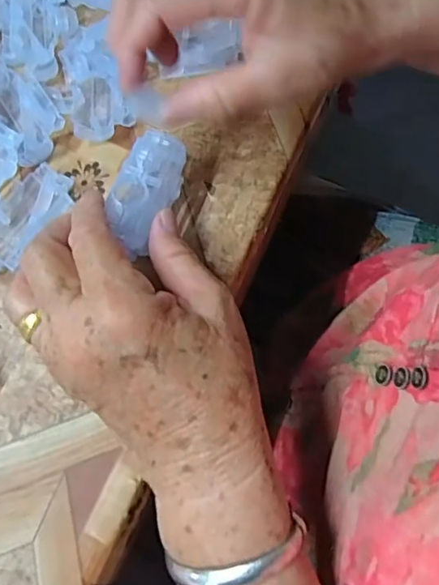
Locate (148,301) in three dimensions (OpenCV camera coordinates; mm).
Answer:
(-29, 3, 215)

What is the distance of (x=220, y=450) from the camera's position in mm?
226

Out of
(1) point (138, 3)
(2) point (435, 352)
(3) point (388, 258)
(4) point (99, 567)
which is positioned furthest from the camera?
(3) point (388, 258)

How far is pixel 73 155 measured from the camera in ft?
0.993

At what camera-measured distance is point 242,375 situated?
231 millimetres

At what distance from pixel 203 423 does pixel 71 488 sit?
8.3 cm

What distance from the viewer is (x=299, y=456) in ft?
1.205

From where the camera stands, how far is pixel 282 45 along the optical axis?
0.705 feet

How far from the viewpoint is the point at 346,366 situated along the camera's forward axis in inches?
12.77

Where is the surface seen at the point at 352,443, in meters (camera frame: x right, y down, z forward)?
(0.065, 0.073, 0.293)

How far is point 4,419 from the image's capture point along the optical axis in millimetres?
266

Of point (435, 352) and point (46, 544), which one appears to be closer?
point (46, 544)

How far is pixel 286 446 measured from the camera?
376 mm

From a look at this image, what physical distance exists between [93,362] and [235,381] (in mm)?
59

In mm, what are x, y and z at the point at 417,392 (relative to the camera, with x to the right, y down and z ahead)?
(93, 44, 275)

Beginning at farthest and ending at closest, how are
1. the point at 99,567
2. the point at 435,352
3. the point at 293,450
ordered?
the point at 293,450 > the point at 435,352 > the point at 99,567

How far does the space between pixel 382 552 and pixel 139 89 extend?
8.49 inches

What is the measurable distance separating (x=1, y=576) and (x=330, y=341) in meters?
0.236

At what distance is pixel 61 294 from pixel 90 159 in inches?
4.44

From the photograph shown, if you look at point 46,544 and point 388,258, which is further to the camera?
point 388,258

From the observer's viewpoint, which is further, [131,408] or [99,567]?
[99,567]

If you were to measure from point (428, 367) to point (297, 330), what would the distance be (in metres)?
0.171

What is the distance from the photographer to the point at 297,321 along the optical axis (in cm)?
44.4
